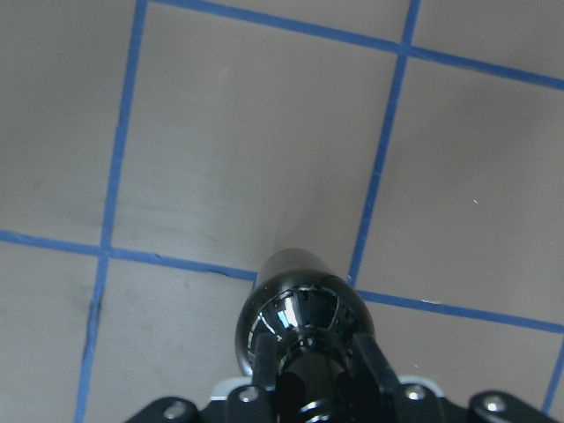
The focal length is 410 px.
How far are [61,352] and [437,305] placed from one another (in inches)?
14.93

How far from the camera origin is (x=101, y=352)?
40.4cm

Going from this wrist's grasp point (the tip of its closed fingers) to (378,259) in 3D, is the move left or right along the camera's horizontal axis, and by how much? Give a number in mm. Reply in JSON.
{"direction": "right", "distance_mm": 80}

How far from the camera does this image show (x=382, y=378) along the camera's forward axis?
0.124m

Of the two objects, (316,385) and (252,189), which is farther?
(252,189)

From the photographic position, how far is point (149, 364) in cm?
40.9

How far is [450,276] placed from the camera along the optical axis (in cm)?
41.0

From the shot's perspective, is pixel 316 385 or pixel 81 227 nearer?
pixel 316 385

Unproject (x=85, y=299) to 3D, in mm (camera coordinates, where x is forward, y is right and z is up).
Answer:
(396, -195, -86)

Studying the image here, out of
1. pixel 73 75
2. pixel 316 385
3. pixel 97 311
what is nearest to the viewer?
pixel 316 385

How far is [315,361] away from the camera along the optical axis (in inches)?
6.52

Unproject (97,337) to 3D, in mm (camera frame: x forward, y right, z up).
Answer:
(402, -186, -125)

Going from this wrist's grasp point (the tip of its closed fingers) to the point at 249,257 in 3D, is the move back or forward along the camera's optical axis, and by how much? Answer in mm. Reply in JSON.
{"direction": "forward", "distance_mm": 238}

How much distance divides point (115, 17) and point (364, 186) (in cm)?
27.4

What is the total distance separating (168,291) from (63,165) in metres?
0.153

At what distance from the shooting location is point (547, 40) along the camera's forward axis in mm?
383

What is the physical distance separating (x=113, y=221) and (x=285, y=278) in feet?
0.775

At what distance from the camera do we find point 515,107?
39.0 cm

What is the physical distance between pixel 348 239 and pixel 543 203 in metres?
0.198

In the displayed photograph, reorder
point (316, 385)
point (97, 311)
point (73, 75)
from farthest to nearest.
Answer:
1. point (97, 311)
2. point (73, 75)
3. point (316, 385)

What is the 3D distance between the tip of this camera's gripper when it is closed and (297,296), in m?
0.050

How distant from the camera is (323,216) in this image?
396 millimetres

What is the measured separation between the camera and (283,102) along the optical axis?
380 millimetres

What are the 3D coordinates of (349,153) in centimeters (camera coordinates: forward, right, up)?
(38.9, 6.1, 5.5)

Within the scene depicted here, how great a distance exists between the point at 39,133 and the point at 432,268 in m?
0.396

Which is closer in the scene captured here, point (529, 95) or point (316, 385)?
point (316, 385)

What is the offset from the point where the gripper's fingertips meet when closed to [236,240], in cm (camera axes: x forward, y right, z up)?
(23.5, -5.9, 3.0)
